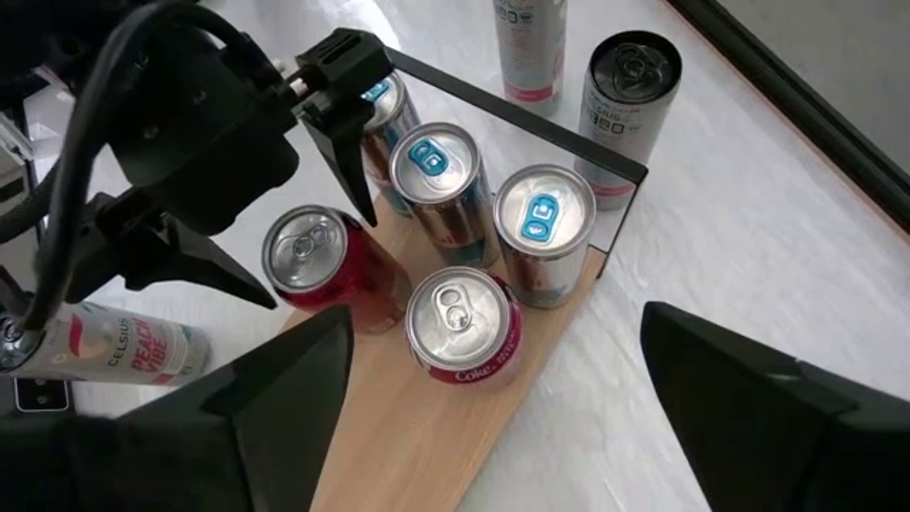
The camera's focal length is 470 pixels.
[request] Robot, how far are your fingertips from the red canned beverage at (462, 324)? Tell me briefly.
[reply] 5.1 in from the fingertips.
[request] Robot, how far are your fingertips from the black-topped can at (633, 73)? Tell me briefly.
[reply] 9.4 in from the fingertips.
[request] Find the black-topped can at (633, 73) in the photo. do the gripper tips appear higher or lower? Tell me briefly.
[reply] In the photo, the gripper tips appear lower than the black-topped can at (633, 73).
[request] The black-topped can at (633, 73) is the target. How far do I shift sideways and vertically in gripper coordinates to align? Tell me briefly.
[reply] Shift 3.9 in to the right and 2.4 in up.
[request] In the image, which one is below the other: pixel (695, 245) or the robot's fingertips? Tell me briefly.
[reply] In the image, the robot's fingertips are below pixel (695, 245).
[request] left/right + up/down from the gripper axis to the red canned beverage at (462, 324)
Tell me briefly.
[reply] Go 0.3 in to the left and 2.4 in down.
